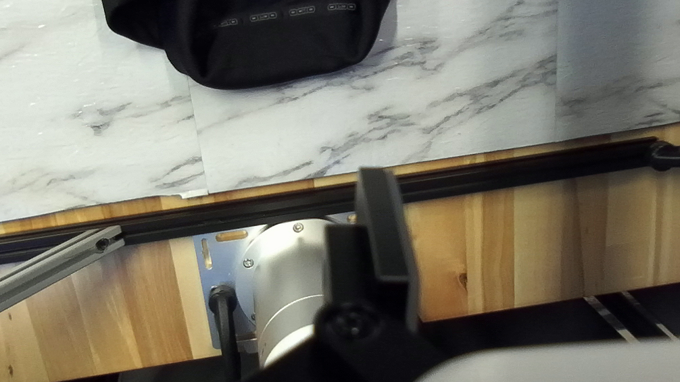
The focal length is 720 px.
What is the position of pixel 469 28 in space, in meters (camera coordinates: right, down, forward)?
(0.104, -0.132, 0.584)

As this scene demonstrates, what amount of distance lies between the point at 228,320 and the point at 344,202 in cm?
15.0

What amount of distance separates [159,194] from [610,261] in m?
0.428

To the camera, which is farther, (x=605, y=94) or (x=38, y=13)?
(x=605, y=94)

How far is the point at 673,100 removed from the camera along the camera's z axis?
0.638m

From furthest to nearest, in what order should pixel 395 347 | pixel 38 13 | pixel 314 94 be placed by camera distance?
pixel 314 94 > pixel 38 13 > pixel 395 347

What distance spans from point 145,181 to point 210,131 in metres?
0.071

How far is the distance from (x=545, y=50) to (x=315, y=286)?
0.907 feet

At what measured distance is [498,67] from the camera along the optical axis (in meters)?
0.601

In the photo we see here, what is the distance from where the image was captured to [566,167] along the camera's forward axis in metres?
0.641

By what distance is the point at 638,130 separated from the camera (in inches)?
25.38

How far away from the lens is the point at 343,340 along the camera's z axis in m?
0.100

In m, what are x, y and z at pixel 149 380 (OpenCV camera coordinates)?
(-0.324, 0.321, 1.200)

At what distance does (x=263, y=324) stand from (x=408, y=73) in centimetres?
23.5

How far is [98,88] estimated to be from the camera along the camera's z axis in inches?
21.88

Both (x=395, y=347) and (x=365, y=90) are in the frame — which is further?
(x=365, y=90)

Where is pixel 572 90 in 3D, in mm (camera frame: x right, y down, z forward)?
(197, -86, 620)

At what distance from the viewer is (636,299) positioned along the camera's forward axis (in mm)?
1082

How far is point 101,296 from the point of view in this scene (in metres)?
0.637

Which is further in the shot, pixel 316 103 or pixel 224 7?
pixel 316 103

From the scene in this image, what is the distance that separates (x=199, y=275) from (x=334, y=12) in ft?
0.867

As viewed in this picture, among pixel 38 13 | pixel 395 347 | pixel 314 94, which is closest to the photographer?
pixel 395 347

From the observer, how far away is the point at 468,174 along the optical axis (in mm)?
632
